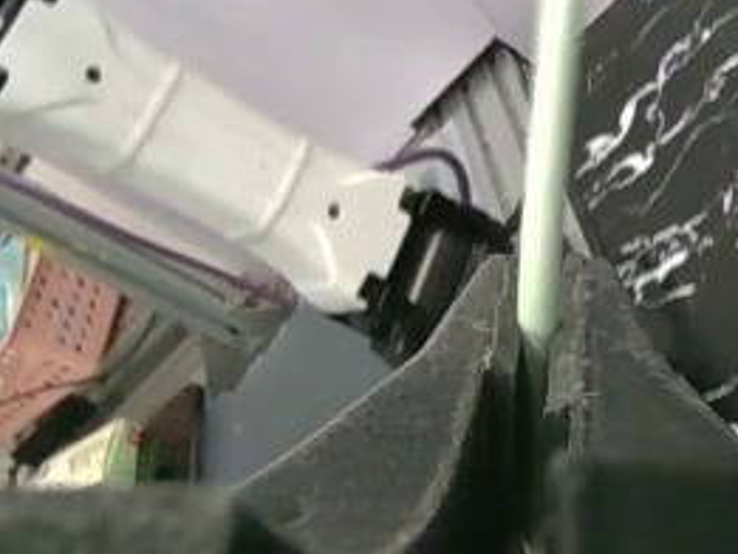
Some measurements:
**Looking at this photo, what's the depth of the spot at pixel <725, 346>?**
593mm or so.

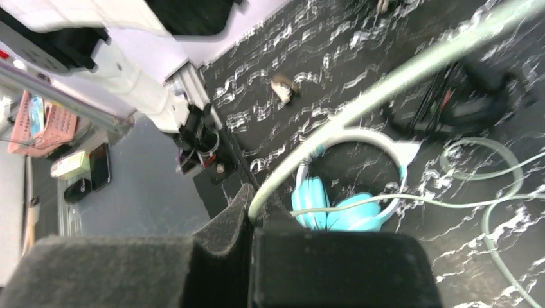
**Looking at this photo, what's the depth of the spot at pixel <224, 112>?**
701mm or so.

